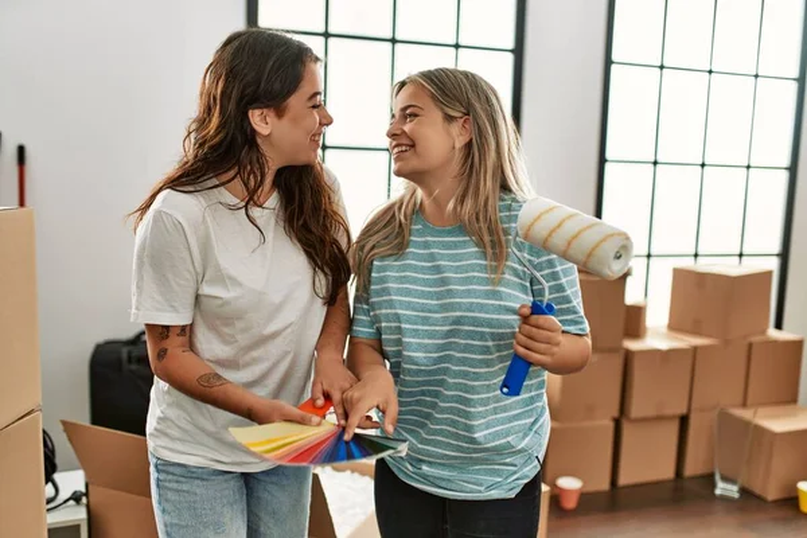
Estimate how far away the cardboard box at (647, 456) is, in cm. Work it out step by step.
Edges: (646, 418), (646, 483)
Real span ≈ 27.0 cm
Span in pixels = 483 - 418 = 65 px
Focal length ≈ 710 px
Distance from the camera = focal length · real span / span in pixels = 710 · 27.0 / 65 = 294.9 cm
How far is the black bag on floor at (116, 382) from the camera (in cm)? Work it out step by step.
Edges: (140, 330), (142, 435)
Real span ≈ 36.7 cm
Span in pixels = √((142 - 140)² + (435 - 330)²) = 105 px
Distance from the camera = focal length · real span / span in pixels = 710 · 36.7 / 105 = 248.2 cm
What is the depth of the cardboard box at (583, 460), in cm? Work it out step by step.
Edges: (584, 422), (584, 492)
Real span ≈ 28.1 cm
Span in pixels = 492 - 422 = 70 px
Distance from the camera = focal length · real span / span in pixels = 710 · 28.1 / 70 = 285.0 cm
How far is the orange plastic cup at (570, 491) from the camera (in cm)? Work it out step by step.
Edges: (568, 475), (568, 511)
Real span ≈ 13.6 cm
Span in pixels = 511 - 475 = 36 px
Distance from the camera = focal length · real span / span in pixels = 710 · 13.6 / 36 = 268.2 cm
